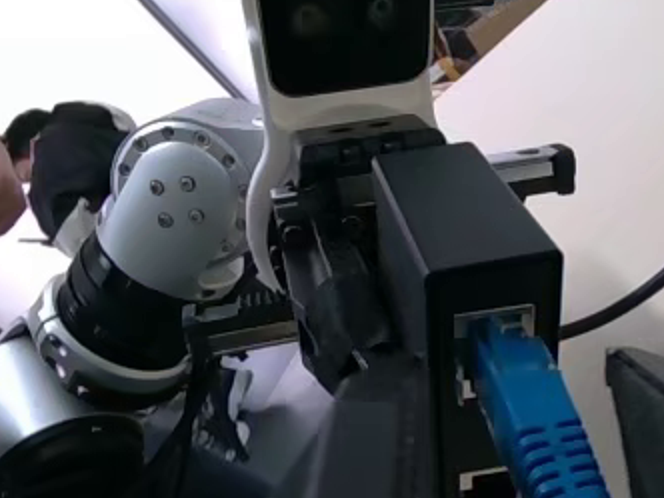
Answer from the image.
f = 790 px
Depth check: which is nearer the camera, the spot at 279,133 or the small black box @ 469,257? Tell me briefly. The small black box @ 469,257 sits closer.
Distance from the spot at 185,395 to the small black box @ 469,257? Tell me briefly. Roughly 28.4 centimetres in a straight line.
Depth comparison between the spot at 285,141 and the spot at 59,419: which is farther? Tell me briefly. The spot at 59,419 is farther.
